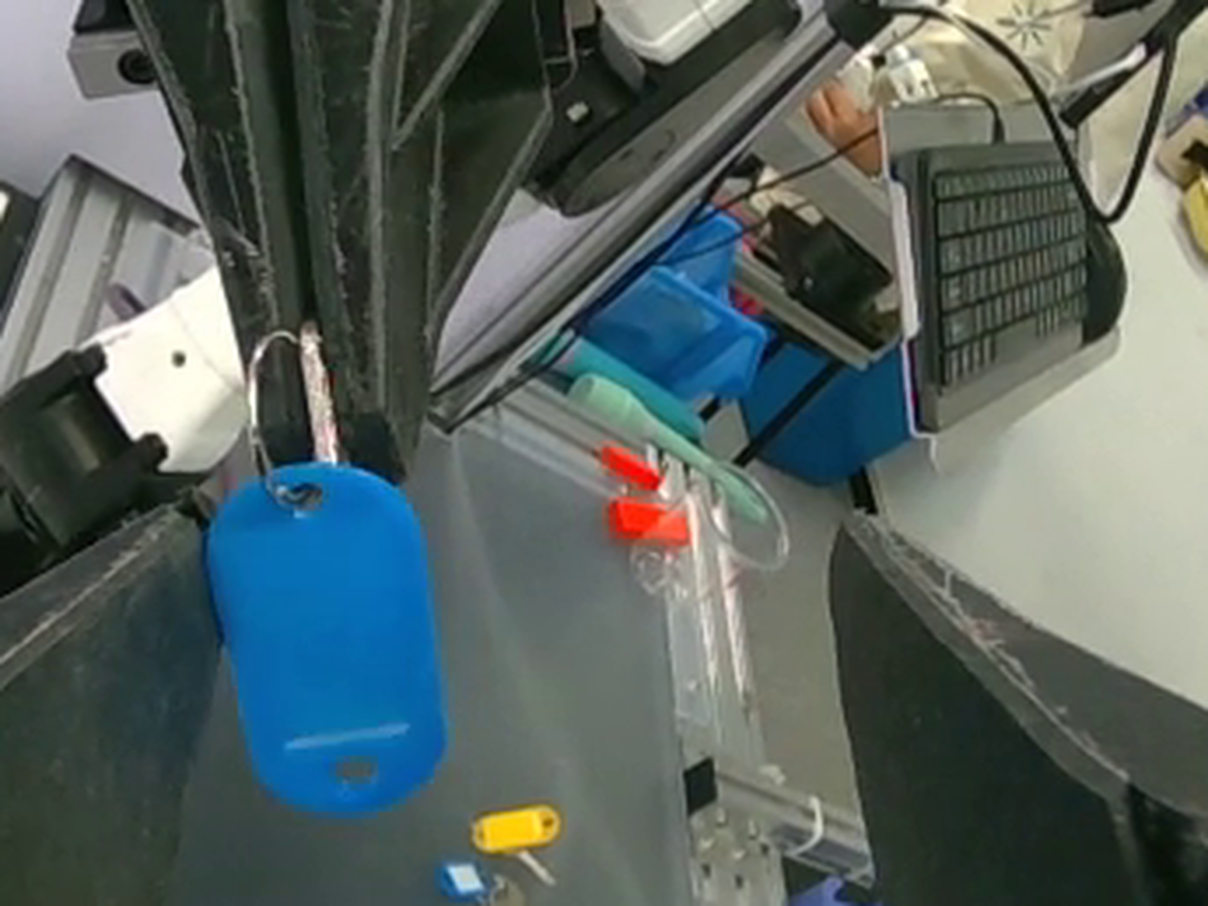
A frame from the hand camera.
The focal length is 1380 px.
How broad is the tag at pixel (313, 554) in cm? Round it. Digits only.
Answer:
2
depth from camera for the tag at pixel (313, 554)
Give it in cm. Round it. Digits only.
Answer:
15
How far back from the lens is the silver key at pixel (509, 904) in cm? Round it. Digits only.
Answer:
76
